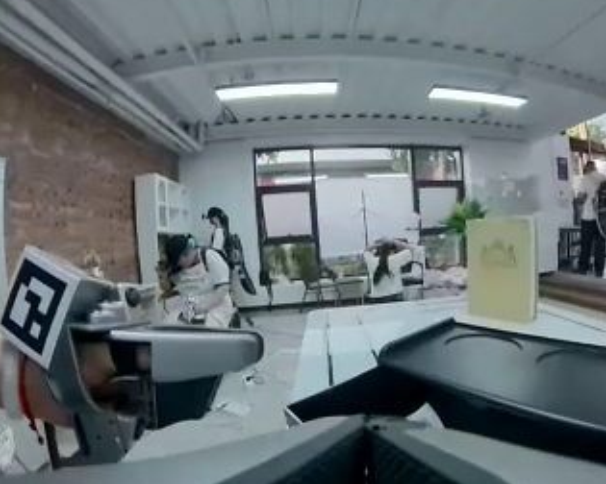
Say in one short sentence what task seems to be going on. Someone seems to be using a gripper near a table that holds a black tray-like object, though the exact task isn't clear.
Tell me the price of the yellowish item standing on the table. I can't tell its price from a photo.
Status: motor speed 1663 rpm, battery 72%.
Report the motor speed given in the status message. 1663 rpm
Camera distance of the spot at (526, 383)? The distance from the camera to the spot at (526, 383) is 0.17 m.
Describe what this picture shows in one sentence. A wide-angle view of a bright room with a brick wall, windows and several people, with a gripper, a white table, a black tray-like object and an upright yellowish booklet or box in the foreground.
